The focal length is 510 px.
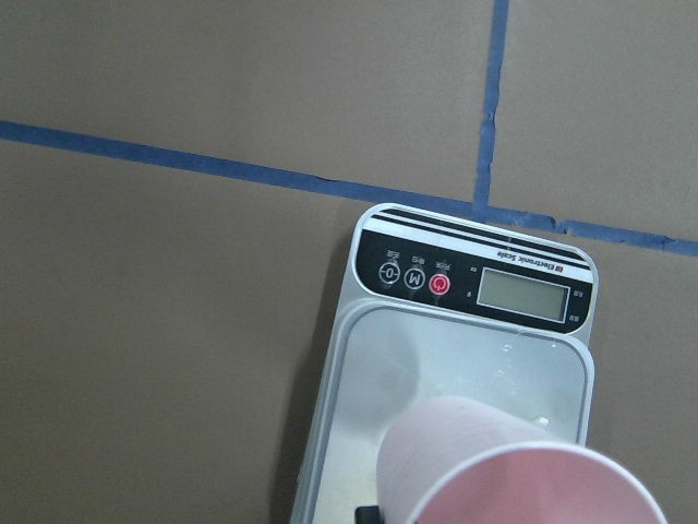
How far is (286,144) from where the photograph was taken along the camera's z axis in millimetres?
294

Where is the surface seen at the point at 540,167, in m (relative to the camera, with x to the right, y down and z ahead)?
(0.120, -0.061, 0.318)

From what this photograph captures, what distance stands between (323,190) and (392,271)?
0.063m

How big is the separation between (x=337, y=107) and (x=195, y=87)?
81 millimetres

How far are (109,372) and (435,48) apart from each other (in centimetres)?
26.6

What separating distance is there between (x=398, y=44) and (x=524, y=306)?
0.173m

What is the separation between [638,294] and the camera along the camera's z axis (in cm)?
32.3

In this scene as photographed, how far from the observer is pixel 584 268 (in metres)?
0.297

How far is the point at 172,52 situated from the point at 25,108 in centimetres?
8.4

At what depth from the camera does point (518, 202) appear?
0.315 metres

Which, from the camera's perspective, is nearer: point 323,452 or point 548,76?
point 323,452

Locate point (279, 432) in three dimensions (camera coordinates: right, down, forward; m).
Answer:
(-0.039, 0.094, 0.284)

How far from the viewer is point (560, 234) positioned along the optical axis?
12.51 inches

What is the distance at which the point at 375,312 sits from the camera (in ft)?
0.868

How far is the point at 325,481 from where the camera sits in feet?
0.834

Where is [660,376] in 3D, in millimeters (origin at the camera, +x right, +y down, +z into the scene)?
(198, 71, 322)

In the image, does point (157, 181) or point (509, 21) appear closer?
point (157, 181)

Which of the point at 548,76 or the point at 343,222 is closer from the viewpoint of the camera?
the point at 343,222

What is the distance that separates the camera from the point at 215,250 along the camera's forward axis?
28.4 centimetres

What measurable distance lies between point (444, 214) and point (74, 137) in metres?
0.213

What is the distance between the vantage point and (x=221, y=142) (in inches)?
11.36

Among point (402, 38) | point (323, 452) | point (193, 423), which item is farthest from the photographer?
point (402, 38)

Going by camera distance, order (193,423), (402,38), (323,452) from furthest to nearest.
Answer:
(402,38) > (193,423) > (323,452)
